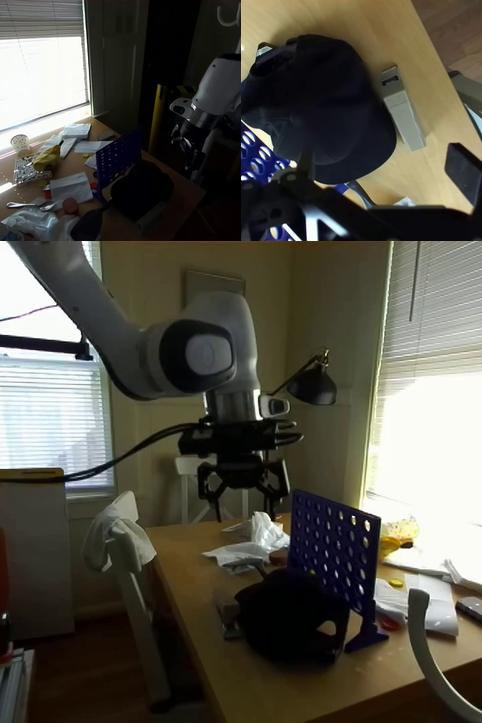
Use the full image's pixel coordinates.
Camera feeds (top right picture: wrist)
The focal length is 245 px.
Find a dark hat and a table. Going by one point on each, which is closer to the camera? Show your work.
Dark hat: pixel (320, 104), depth ≈ 28.5 cm
Table: pixel (360, 20), depth ≈ 34.5 cm
Compare the depths: 28.5 < 34.5
Answer: dark hat
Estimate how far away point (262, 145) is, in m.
0.39
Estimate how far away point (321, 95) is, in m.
0.29
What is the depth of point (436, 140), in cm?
42.0
